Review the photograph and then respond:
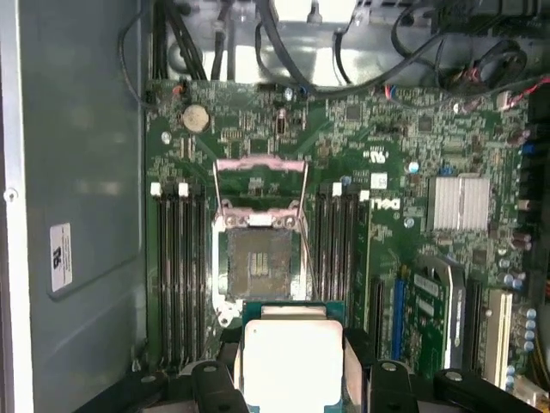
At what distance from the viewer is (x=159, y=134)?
0.27 meters

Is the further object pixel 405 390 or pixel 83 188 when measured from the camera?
pixel 83 188

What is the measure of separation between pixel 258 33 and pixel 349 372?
0.25m

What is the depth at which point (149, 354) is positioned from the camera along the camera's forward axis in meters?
0.28

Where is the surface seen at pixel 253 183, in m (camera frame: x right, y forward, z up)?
(-0.017, 0.271, 0.022)

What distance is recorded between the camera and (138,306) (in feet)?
0.89

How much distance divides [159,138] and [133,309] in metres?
0.13

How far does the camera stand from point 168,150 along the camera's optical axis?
0.27 meters

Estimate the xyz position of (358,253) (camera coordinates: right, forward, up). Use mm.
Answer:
(66, 269, -34)

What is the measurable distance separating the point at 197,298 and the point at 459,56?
0.957 ft

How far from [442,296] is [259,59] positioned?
22.3 cm

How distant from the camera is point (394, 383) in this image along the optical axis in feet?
0.31

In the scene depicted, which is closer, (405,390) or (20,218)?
(405,390)

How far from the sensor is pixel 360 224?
0.26 meters

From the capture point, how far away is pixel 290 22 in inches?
7.33

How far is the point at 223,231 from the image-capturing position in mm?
272

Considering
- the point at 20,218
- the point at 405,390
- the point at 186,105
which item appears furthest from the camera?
the point at 186,105
